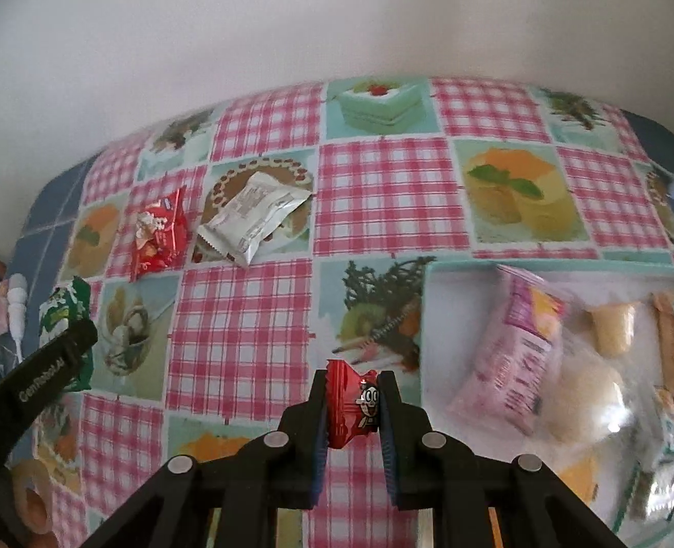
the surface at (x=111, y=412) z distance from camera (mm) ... 216
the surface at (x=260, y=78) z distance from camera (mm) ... 343
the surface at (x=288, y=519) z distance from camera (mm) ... 163
